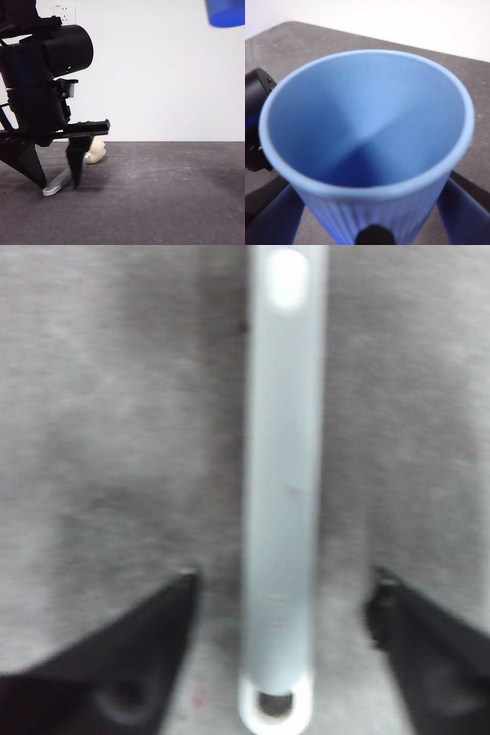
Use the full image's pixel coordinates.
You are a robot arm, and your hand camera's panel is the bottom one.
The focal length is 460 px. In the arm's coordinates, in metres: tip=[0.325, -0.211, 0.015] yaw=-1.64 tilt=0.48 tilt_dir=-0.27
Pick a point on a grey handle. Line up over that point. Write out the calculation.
Grey handle: pixel (280, 501)
Where the gripper would land: (284, 584)
Error right in the image ≈ -0.003 m
Error up in the image ≈ 0.023 m
Image right, in the arm's axes = (cos(yaw), sin(yaw)) = (cos(-1.64), sin(-1.64)) = (-0.069, -0.998)
Image up, in the arm's axes = (-sin(yaw), cos(yaw)) = (0.998, -0.069)
Move = error right × image right + error up × image up = -0.003 × (-0.069, -0.998) + 0.023 × (0.998, -0.069) = (0.023, 0.001) m
New position = tip + move = (0.325, -0.211) + (0.023, 0.001) = (0.348, -0.210) m
Length of the move = √(0.023² + 0.001²) = 0.023 m
Lined up already (within 0.02 m)? 0.023 ≥ 0.02, so no
